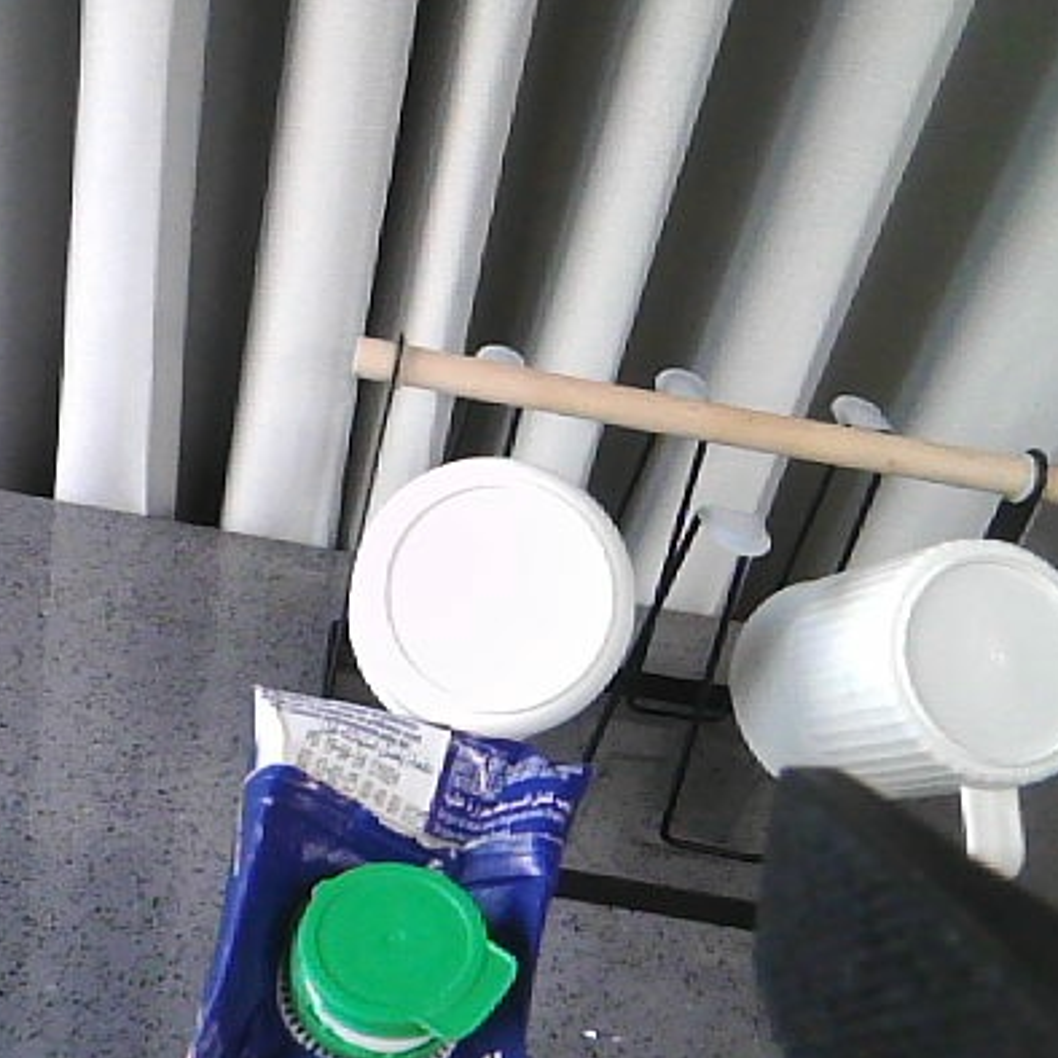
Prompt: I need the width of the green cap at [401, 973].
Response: Maybe 1.3 inches.

